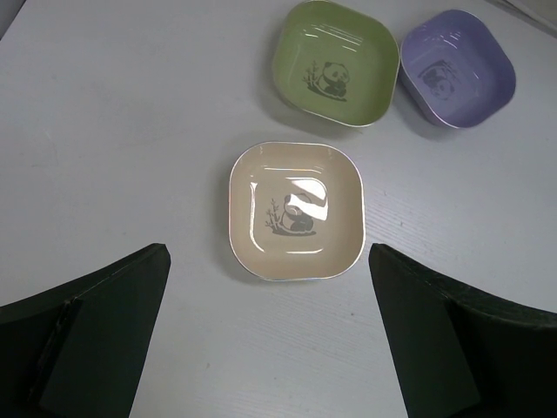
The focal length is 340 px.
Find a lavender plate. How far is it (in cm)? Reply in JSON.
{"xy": [457, 73], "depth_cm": 45.0}
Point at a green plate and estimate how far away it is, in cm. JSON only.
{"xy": [337, 58], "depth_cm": 41.9}
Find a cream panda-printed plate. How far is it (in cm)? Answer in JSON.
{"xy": [297, 224], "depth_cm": 38.1}
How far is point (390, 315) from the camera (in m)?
0.126
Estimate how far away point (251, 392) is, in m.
0.346
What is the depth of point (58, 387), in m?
0.078
